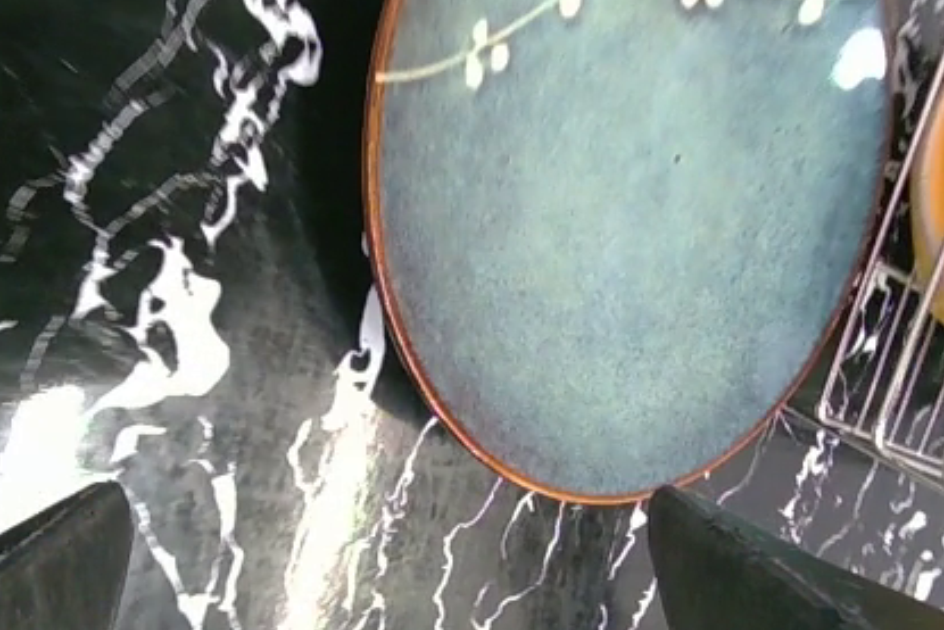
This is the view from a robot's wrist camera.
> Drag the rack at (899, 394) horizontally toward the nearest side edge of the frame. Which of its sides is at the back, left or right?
Left.
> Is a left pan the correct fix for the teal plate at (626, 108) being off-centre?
No.
